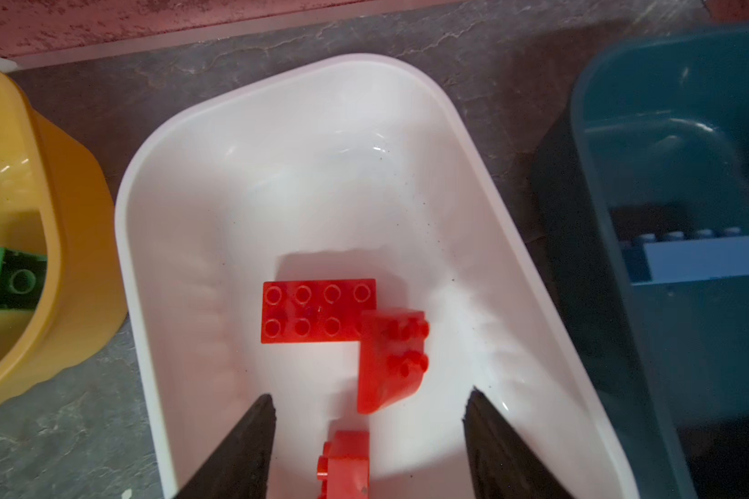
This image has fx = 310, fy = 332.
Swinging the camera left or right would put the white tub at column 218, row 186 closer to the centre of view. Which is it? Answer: Left
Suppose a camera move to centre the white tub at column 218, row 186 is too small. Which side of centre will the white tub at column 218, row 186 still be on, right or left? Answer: Left
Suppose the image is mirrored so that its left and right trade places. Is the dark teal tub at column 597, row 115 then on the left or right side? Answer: Left
